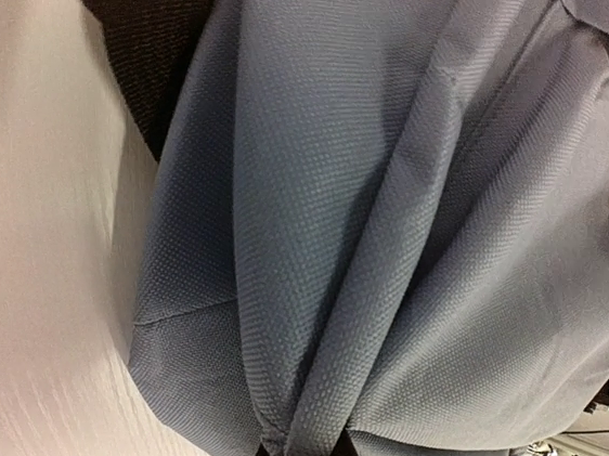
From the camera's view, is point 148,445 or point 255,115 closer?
point 255,115

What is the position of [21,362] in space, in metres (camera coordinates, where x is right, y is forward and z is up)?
(-0.086, 0.085, -0.042)

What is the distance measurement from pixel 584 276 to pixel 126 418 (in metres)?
0.20

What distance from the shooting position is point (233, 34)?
0.09 meters

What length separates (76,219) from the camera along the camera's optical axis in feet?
0.30

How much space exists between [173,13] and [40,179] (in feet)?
0.19

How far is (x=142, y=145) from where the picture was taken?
10.2cm

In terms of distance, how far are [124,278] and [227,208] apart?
0.139 ft

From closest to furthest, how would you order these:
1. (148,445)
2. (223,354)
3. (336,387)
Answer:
(336,387), (223,354), (148,445)

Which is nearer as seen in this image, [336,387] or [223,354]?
[336,387]

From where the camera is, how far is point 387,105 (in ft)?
0.31

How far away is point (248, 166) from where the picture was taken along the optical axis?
83 mm

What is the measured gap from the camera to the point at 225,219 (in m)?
0.09

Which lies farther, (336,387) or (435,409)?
(435,409)

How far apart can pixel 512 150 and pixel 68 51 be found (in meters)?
0.14

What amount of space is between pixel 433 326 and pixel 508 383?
5.8 cm

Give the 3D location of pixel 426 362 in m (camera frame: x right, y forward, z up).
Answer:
(0.035, 0.097, -0.039)

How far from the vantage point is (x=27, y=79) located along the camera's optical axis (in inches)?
2.95

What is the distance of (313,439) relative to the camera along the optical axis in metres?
0.07

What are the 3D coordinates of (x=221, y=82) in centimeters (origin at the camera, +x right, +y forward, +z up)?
(-2.2, 9.1, 3.8)

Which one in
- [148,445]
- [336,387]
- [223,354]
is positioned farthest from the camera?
[148,445]

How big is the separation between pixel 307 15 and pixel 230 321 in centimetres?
8.4

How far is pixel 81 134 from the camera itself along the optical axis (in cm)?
8.9
